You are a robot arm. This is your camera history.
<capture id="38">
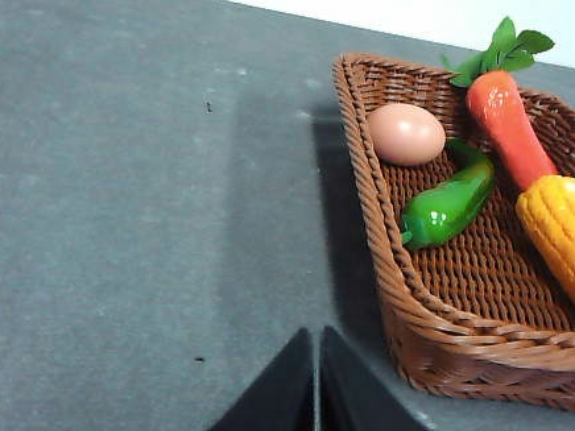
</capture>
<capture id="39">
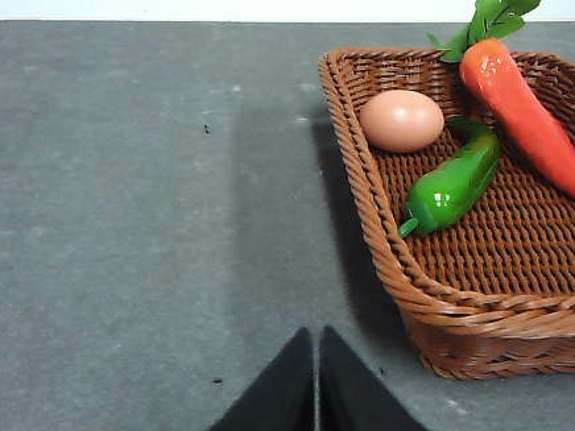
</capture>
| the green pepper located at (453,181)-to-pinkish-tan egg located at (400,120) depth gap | 6.7 centimeters. |
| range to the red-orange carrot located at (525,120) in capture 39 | 39.1 centimeters. |
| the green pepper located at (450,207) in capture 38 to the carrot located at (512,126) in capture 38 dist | 11.7 centimeters. |
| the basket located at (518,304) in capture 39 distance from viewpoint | 21.3 centimeters. |
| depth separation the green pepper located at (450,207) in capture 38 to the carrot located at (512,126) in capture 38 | 7.7 centimeters. |
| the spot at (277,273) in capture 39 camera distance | 32.7 centimeters. |
